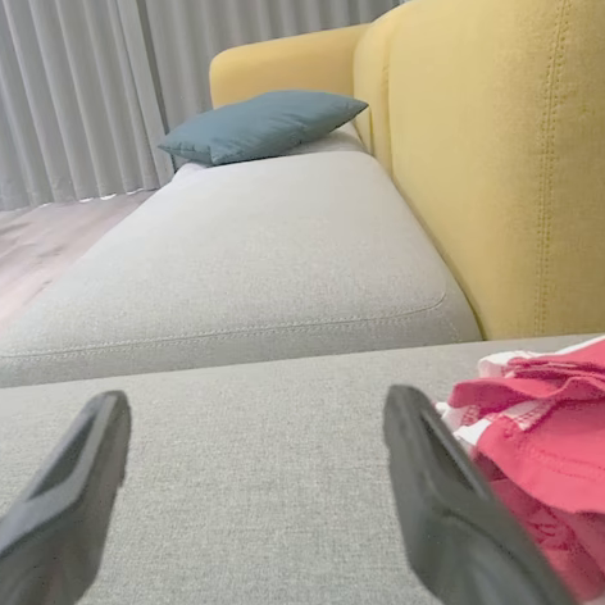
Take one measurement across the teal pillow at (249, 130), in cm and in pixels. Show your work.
True size: about 53.4 cm
Edge pixels: (174, 155), (353, 98)
Apparent size = sqrt((353 - 174)^2 + (155 - 98)^2) = 188 px
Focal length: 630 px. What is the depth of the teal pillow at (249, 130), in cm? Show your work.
Depth = focal length * true size / apparent size = 630 * 53.4 / 188 = 178.9 cm
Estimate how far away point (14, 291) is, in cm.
219.8
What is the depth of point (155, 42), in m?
3.56
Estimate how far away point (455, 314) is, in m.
0.66
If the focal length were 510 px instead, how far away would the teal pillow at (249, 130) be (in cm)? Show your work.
Depth = focal length * true size / apparent size = 510 * 53.4 / 188 = 144.9 cm
